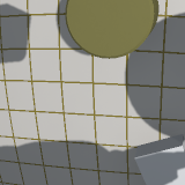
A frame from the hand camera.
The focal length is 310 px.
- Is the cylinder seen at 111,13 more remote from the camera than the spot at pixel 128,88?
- No.
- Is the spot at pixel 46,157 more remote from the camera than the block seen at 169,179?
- Yes.
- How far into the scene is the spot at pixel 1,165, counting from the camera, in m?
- The camera is 0.244m from the spot at pixel 1,165.
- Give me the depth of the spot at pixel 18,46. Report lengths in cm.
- I'd say 20.5cm.
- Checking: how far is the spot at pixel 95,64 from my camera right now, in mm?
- 194mm, roughly.
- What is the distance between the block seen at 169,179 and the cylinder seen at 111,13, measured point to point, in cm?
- About 10.9cm apart.
